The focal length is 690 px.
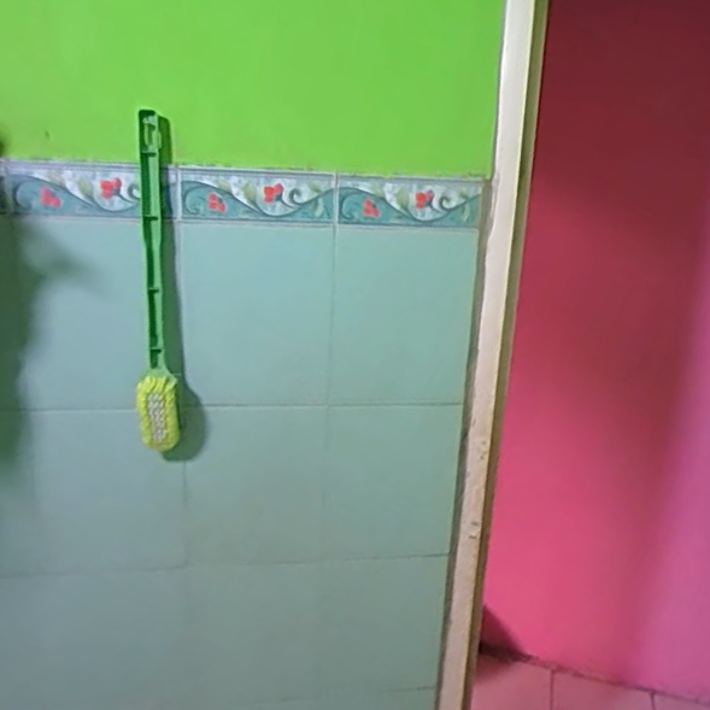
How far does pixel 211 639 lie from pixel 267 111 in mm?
888

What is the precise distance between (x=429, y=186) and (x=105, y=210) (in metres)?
0.467

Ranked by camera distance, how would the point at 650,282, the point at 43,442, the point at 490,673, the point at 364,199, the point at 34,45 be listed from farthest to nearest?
the point at 490,673
the point at 650,282
the point at 43,442
the point at 364,199
the point at 34,45

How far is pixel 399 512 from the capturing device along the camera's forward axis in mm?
1113

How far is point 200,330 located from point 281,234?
0.181 meters

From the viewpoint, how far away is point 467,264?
97.8 centimetres

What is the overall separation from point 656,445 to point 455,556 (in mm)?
1537

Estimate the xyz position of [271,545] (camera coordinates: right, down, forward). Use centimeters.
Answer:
(-13.8, 31.6, 114.1)

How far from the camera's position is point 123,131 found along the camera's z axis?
1051 millimetres

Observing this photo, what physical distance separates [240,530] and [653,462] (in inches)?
69.49

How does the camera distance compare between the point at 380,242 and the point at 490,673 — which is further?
the point at 490,673

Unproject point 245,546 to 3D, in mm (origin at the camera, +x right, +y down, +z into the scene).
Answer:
(-182, 319, 1142)

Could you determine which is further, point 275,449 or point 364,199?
point 275,449

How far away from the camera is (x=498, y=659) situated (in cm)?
255.0

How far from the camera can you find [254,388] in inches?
40.67

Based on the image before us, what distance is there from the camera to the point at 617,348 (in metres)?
2.358

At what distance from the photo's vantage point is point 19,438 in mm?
1048

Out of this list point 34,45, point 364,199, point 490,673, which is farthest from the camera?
point 490,673

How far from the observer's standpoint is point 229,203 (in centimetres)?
92.2

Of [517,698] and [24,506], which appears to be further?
[517,698]

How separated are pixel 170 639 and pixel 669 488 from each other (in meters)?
1.845

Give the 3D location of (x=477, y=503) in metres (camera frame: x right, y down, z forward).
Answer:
(0.198, 0.239, 1.109)

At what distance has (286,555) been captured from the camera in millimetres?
1147
